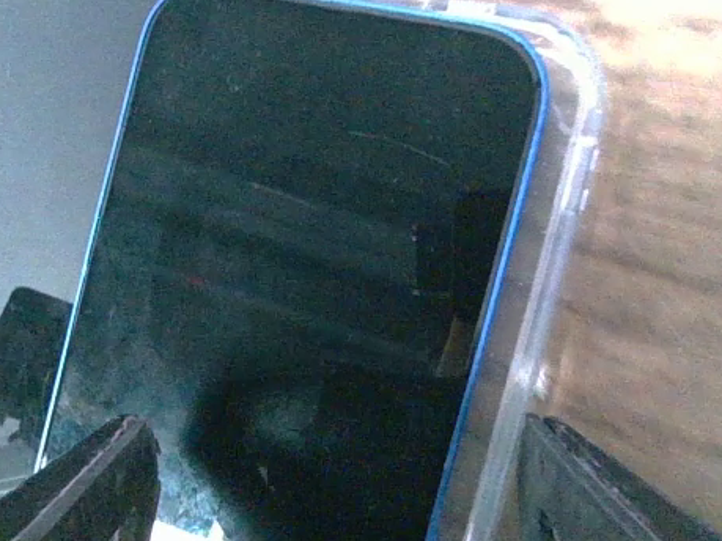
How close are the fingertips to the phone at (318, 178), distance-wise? It measures 4.3 cm.
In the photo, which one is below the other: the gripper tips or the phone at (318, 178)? In the photo, the gripper tips are below the phone at (318, 178).
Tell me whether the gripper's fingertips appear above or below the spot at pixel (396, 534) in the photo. The gripper's fingertips appear above the spot at pixel (396, 534) in the photo.
